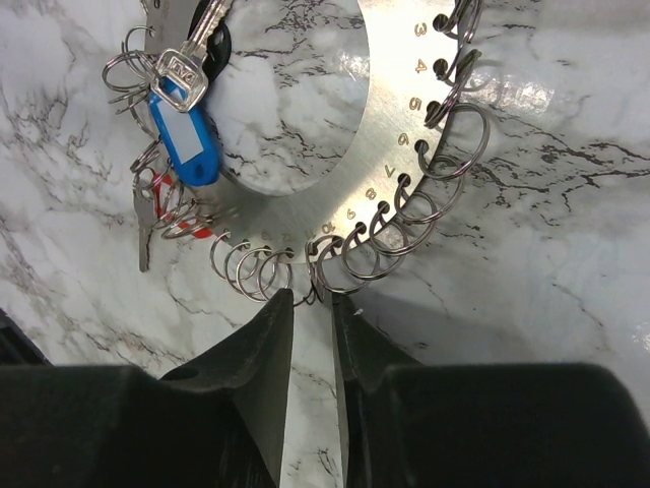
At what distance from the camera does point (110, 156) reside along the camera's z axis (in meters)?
0.224

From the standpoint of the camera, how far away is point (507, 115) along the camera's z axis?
0.359 ft

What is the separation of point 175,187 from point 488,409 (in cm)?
18.8

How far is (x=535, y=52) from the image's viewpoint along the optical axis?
10.3 cm

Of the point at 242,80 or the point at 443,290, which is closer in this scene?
the point at 443,290

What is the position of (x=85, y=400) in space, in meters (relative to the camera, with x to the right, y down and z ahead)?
(-0.020, 0.013, 0.033)

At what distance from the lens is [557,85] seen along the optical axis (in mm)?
102

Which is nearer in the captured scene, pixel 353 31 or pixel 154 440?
pixel 154 440

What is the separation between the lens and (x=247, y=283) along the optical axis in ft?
0.592

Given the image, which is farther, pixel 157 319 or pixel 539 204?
pixel 157 319

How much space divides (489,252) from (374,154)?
0.048m

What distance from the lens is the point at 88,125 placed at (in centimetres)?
23.0

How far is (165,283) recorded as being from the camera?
0.713ft

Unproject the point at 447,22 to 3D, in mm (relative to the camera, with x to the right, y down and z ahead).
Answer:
(34, -63, 111)

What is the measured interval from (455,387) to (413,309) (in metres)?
0.106

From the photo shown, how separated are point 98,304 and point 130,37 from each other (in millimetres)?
170

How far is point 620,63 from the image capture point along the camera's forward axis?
0.308 ft

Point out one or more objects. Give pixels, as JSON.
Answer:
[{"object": "keyring", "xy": [377, 172]}]
